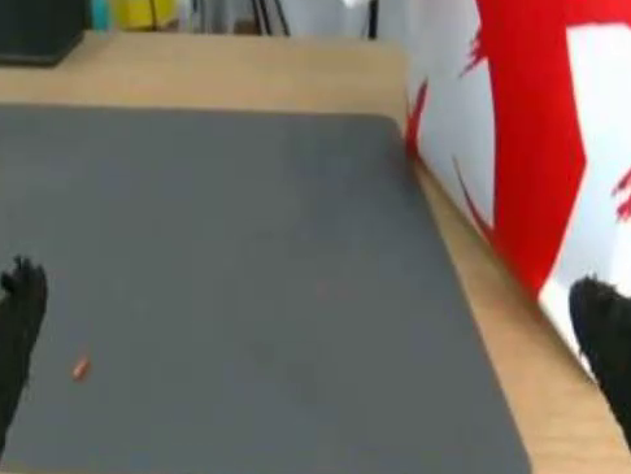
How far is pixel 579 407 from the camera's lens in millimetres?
325

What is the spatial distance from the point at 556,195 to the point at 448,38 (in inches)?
3.98

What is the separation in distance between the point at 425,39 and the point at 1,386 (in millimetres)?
365

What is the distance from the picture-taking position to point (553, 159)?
33.0 centimetres

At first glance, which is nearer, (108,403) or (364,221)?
(108,403)

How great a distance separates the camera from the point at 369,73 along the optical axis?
0.753 metres

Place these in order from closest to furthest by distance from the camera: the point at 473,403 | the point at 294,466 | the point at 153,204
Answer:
the point at 294,466
the point at 473,403
the point at 153,204

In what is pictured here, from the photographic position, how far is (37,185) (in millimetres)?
467

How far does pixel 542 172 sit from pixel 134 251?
245mm

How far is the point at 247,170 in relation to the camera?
51.1 centimetres

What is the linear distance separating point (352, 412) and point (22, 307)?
220 mm

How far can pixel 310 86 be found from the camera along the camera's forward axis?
0.695 meters

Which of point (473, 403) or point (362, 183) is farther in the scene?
point (362, 183)

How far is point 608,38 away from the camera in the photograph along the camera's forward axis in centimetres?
29.6

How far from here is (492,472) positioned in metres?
0.284

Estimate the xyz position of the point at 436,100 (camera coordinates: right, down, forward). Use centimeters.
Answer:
(7.7, -6.6, 42.3)

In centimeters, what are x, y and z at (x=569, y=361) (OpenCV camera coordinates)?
(13.6, 5.1, 35.1)

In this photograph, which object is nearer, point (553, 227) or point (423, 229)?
point (553, 227)

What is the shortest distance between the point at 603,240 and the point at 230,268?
20.9 centimetres

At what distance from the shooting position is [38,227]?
41.5 centimetres

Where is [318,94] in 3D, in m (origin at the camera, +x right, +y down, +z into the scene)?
(0.001, -0.113, 0.680)

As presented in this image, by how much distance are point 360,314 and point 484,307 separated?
0.256 ft

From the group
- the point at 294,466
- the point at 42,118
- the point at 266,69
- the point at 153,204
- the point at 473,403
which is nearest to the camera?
the point at 294,466
